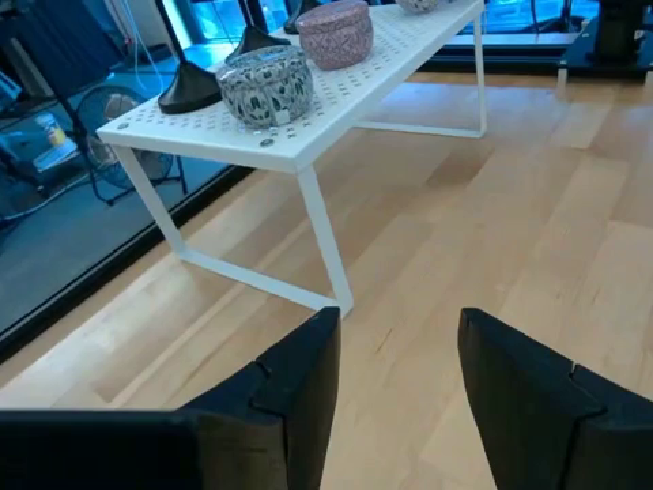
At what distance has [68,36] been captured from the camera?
323.5 cm

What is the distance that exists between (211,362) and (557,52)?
64.0cm

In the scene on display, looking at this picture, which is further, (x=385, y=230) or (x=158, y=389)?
(x=385, y=230)

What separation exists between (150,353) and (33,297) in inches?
78.83

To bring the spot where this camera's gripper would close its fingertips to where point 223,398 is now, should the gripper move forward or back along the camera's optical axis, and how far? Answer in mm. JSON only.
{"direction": "back", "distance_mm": 46}

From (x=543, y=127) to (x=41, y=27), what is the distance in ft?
11.72

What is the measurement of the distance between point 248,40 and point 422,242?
255 mm

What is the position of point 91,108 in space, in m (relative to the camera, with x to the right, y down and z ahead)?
(-1.447, -0.846, 2.825)

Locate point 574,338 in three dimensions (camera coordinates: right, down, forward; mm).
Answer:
(174, 65, 295)

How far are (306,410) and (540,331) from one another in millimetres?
287

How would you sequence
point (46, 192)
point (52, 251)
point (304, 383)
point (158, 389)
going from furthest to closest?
point (46, 192), point (52, 251), point (158, 389), point (304, 383)

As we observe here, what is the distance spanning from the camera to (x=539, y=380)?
6.6 cm

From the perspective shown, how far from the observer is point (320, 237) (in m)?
0.31

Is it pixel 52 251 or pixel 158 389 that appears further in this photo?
pixel 52 251

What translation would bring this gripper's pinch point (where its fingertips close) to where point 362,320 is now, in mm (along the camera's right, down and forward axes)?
(12, 41, 250)

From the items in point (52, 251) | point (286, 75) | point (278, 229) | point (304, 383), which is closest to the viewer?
point (304, 383)

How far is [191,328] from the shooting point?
40.2cm

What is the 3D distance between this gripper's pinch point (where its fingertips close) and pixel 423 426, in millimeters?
199

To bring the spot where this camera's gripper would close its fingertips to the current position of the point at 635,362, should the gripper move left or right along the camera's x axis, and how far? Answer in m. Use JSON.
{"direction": "right", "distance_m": 0.183}

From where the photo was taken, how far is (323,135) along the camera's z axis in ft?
0.93

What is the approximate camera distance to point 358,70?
1.166 feet

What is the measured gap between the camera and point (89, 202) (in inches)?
104.78

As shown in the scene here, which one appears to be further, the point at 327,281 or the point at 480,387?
the point at 327,281

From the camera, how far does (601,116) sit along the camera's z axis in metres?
0.50

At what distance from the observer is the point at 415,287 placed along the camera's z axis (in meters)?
0.37

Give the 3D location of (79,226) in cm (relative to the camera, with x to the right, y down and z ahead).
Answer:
(-131.6, -9.7, 244.3)

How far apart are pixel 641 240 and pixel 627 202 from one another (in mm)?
54
